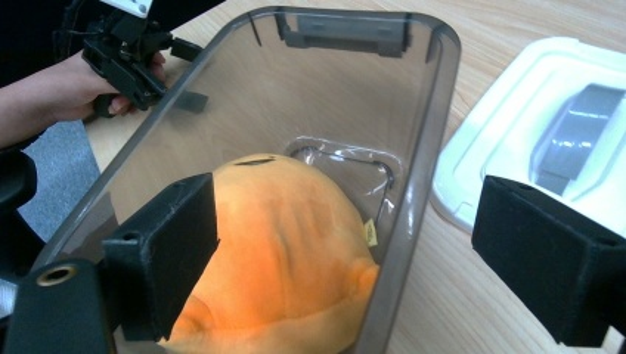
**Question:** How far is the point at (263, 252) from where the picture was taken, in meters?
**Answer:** 0.146

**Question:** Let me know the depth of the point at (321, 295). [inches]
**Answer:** 5.8

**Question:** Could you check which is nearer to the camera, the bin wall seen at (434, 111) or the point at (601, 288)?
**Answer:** point at (601, 288)

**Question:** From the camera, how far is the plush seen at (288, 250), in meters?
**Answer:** 0.150

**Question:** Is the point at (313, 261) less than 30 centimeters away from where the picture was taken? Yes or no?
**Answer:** Yes.

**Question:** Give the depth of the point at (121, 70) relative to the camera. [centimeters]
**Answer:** 32.1

